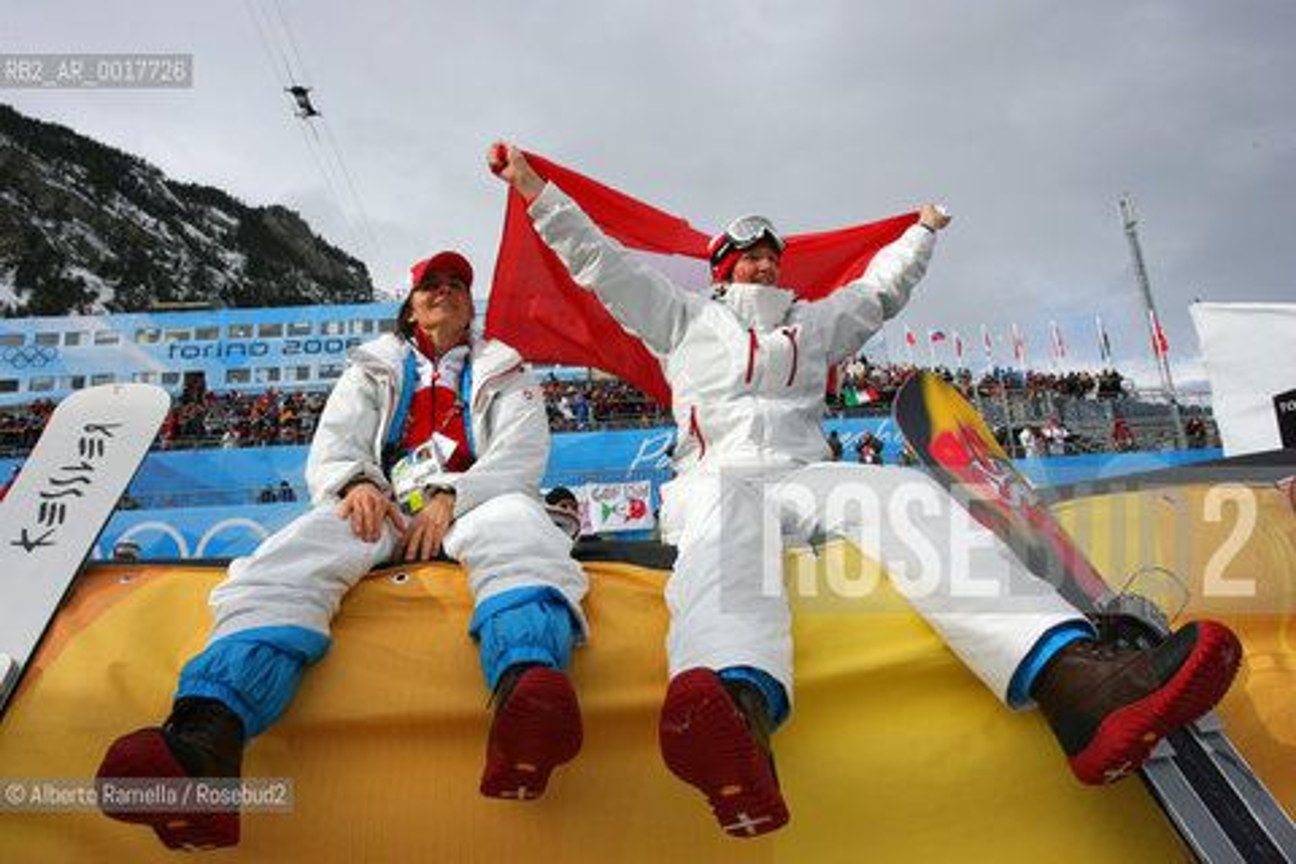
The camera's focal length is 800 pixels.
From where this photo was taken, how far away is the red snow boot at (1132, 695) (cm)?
About 101.7 cm.
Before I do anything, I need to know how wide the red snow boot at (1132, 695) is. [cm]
About 14.3 cm.
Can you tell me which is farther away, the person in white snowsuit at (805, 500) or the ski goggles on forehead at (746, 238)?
The ski goggles on forehead.
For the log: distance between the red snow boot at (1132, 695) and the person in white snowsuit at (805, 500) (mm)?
About 599 mm.
